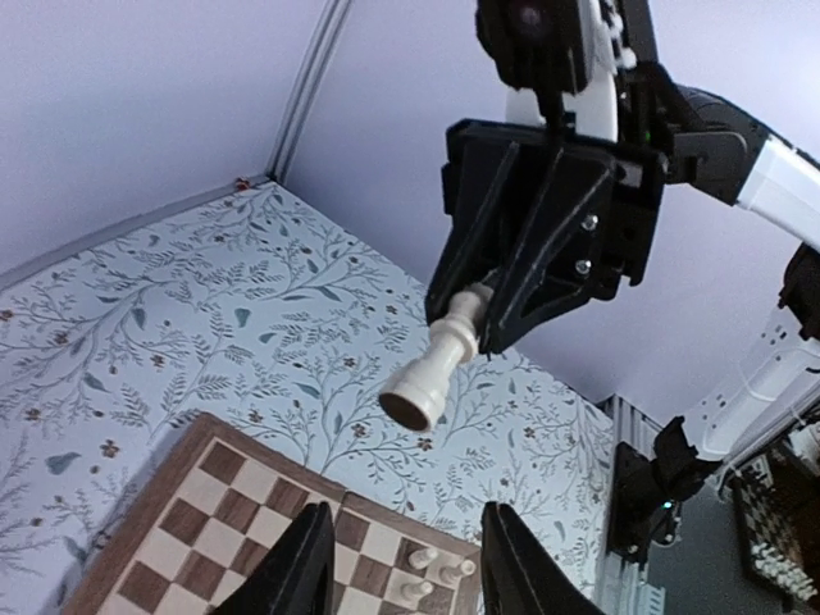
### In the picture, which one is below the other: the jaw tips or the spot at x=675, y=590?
the spot at x=675, y=590

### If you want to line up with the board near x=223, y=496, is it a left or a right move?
left

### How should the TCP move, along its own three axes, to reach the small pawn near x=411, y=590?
right by 0.1 inches, down by 9.8 inches, forward by 4.2 inches

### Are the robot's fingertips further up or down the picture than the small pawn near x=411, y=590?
up

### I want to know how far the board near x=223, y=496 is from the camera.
about 11.6 inches

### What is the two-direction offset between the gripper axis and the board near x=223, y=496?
left by 5.6 inches, down by 6.9 inches

